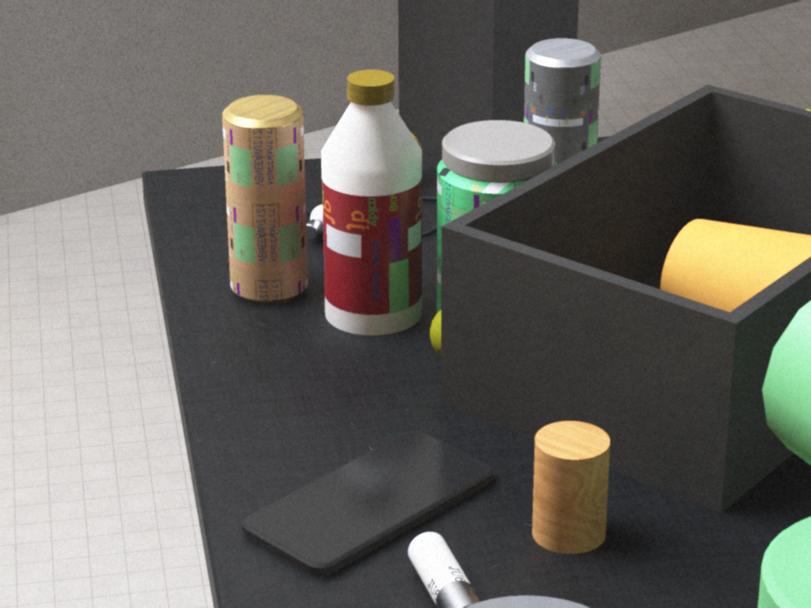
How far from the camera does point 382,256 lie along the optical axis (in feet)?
4.264

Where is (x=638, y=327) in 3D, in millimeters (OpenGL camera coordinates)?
(130, -13, -1123)

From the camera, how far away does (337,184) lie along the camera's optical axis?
128.5 centimetres

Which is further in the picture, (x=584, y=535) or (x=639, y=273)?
(x=639, y=273)

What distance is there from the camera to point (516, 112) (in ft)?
8.540

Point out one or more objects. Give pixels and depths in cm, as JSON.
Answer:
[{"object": "cylinder", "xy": [570, 487], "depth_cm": 107.8}]

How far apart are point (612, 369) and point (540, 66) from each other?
0.332 metres

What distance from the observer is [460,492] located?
44.91 inches

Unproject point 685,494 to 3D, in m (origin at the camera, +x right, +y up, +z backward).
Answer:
(0.159, -0.108, -1.145)

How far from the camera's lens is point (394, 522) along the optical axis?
111.0 centimetres

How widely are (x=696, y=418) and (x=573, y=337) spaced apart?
8.7cm

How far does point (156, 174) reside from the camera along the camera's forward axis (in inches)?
61.60

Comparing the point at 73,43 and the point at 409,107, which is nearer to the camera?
the point at 409,107

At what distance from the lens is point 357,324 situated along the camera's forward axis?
1.323m

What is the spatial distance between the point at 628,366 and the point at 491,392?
4.25 inches

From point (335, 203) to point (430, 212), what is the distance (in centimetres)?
21.6

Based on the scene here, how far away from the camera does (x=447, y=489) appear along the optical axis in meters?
1.141

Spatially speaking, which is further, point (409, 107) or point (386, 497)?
point (409, 107)
